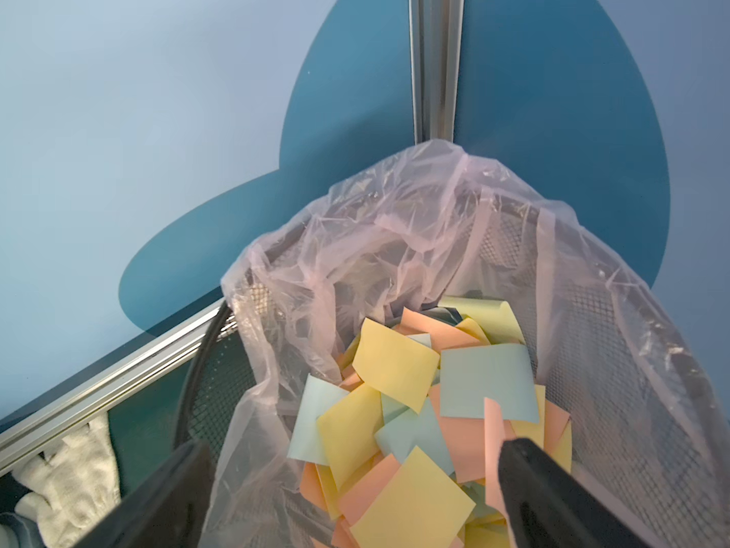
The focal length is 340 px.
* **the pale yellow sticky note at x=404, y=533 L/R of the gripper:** right
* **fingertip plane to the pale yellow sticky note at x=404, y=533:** 7.1 cm
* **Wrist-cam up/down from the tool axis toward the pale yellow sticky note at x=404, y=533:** down
